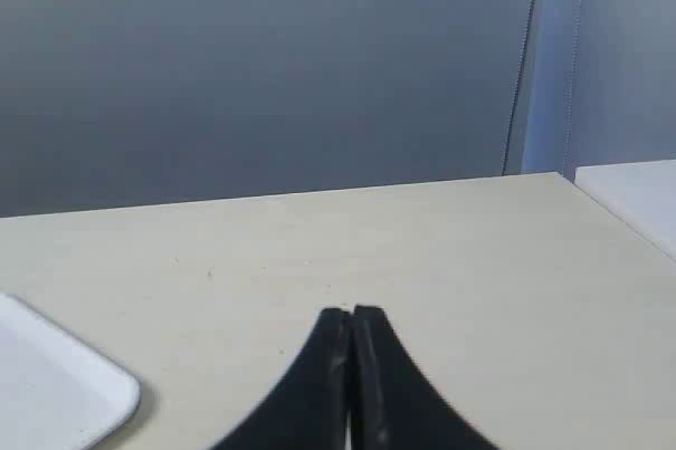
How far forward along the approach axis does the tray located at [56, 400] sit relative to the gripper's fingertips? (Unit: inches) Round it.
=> 9 inches
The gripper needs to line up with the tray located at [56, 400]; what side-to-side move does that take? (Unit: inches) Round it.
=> left 8 inches
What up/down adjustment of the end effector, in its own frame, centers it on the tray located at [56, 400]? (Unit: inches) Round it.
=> down 8 inches
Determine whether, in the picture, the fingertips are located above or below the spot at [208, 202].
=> below
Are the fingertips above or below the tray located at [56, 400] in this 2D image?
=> above
